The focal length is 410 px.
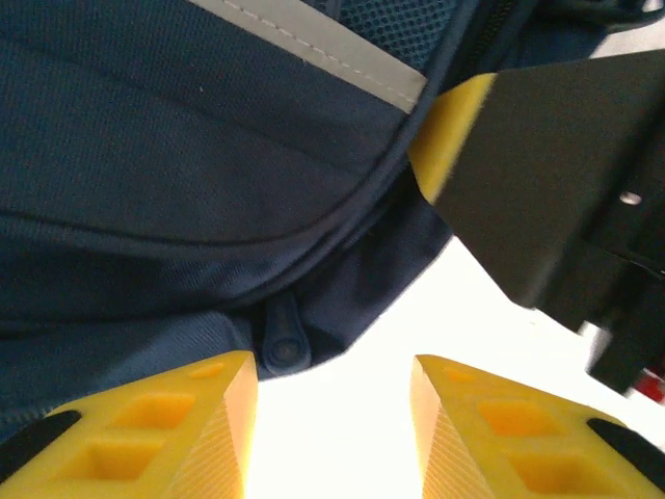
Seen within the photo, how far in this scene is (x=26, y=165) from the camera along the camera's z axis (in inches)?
3.15

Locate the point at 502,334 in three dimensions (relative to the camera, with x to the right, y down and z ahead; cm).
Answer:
(8.8, 4.3, 20.5)

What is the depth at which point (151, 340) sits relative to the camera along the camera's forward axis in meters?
0.110

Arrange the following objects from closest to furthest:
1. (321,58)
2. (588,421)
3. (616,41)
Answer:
(588,421) → (321,58) → (616,41)

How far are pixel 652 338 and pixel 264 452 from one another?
15.3 cm

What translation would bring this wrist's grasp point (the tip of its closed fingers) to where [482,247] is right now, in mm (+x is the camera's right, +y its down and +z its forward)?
(33, -35, 0)

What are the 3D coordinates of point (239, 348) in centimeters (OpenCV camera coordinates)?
(-2.6, 2.9, 11.9)

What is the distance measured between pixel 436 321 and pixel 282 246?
0.103 m

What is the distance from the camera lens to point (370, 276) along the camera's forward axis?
0.135 metres

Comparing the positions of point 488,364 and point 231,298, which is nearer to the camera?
point 231,298

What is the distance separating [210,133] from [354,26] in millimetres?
40

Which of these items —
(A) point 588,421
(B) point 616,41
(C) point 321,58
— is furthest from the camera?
(B) point 616,41

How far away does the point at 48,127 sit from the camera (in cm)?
8.0

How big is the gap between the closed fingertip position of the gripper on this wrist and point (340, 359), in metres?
0.084

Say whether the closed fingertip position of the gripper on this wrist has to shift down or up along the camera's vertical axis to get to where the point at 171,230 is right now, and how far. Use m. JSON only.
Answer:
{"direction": "up", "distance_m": 0.039}

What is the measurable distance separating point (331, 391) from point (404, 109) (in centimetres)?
12.6

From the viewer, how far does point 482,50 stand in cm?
11.3

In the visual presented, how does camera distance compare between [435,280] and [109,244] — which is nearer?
[109,244]

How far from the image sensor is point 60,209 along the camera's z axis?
0.276 ft

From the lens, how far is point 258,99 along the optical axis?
9.2 centimetres

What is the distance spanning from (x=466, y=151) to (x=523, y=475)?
0.224 ft

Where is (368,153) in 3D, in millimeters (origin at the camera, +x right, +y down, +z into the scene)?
(10, -25, 108)

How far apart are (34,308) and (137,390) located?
0.049 m

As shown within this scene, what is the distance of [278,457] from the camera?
17.8 cm

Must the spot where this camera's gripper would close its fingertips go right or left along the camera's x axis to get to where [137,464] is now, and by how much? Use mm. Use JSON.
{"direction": "left", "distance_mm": 30}

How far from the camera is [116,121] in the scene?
84 millimetres

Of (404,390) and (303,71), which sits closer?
(303,71)
